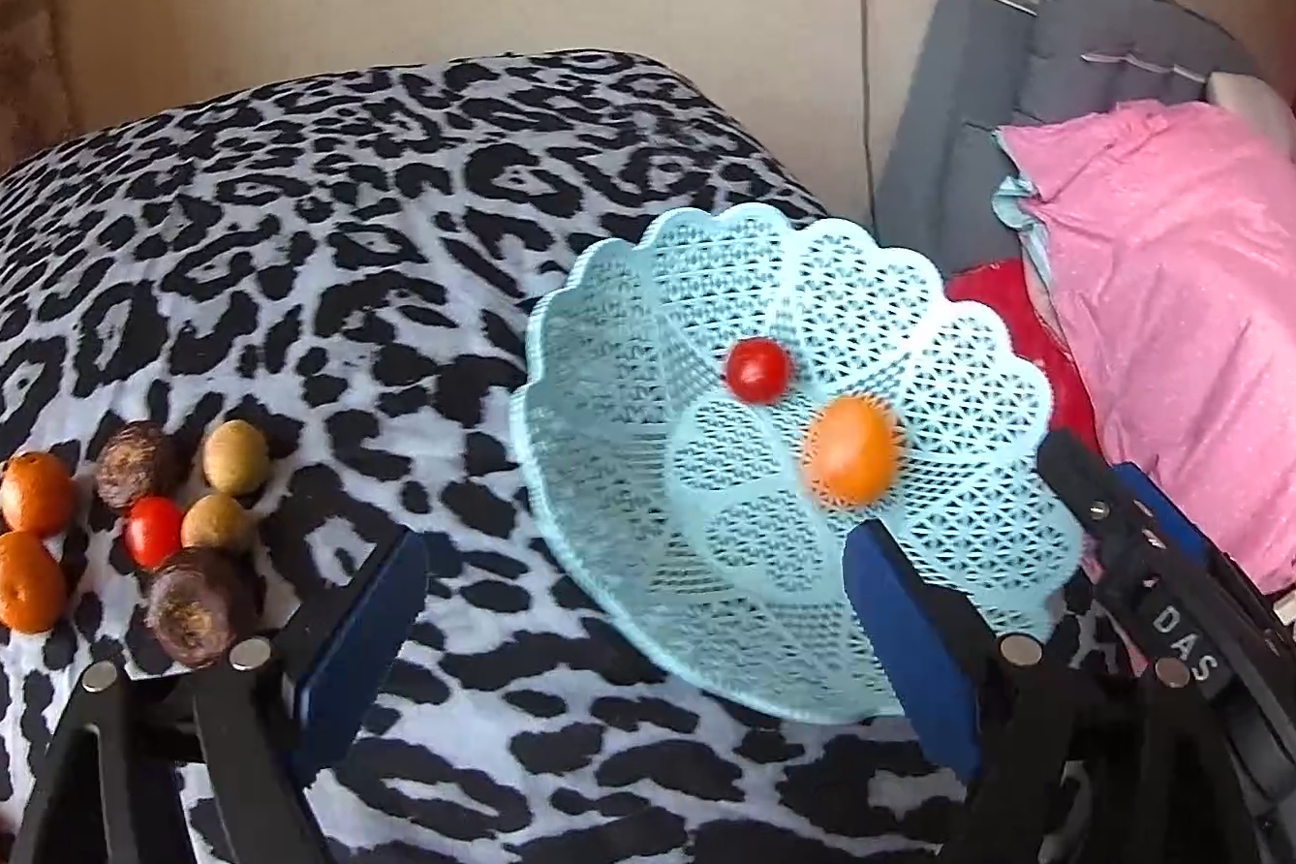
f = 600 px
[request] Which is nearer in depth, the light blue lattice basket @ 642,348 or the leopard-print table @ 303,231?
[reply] light blue lattice basket
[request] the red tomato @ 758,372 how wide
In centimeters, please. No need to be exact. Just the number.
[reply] 3
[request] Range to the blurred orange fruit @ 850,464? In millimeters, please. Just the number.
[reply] 216
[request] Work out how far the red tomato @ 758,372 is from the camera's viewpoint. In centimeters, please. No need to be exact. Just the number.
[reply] 24
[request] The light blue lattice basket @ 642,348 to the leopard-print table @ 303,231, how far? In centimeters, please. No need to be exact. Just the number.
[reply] 20
